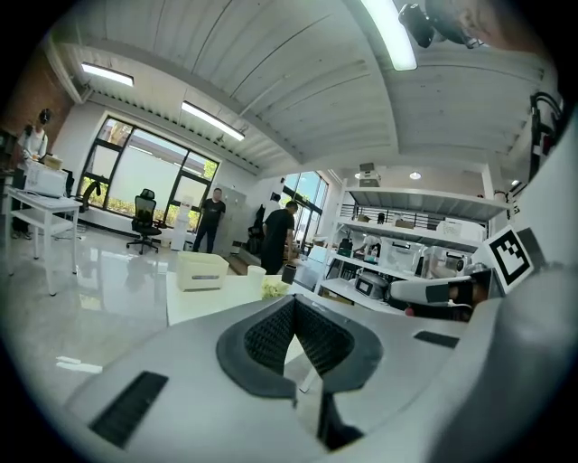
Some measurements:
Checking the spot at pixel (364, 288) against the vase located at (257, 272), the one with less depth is the vase located at (257, 272).
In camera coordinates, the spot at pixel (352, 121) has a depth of 5.2 feet.
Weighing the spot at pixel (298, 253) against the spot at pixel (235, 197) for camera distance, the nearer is the spot at pixel (235, 197).
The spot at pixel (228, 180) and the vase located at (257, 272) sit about 13.1 feet from each other.
